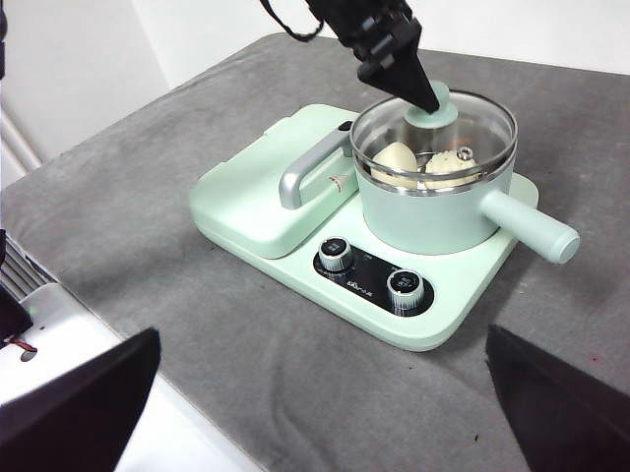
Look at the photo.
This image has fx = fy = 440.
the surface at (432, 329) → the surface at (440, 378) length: 5.7cm
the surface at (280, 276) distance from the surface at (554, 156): 40.9cm
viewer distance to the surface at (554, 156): 60.3cm
